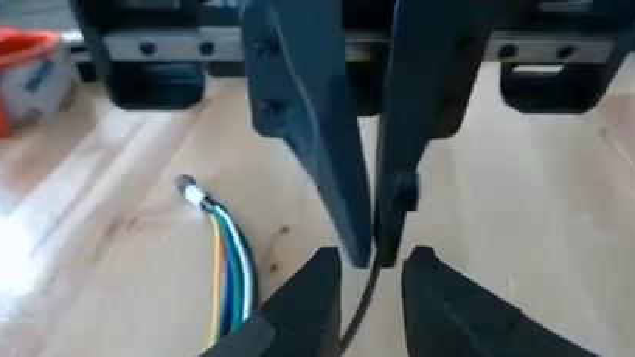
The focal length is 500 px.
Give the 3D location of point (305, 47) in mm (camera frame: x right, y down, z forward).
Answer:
(-3, -35, 135)

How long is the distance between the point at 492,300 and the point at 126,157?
31.6cm

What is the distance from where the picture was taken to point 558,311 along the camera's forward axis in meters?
0.188

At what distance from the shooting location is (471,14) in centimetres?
14.5

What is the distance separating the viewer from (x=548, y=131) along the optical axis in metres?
0.291

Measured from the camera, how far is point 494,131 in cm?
30.1

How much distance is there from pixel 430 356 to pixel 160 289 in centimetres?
17.8

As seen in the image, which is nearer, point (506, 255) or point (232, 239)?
point (506, 255)

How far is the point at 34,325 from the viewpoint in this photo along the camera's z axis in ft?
0.746

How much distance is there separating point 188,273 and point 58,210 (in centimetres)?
12.0

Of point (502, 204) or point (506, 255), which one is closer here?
point (506, 255)

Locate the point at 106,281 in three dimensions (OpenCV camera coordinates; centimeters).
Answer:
(-10.2, 5.0, 24.4)

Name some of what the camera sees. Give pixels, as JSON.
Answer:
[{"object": "thin black zip tie", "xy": [357, 308]}]

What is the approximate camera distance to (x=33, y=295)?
0.801 feet

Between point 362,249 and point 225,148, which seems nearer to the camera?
point 362,249

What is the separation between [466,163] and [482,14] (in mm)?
141

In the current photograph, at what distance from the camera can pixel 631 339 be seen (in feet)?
0.569

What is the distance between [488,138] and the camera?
294 mm
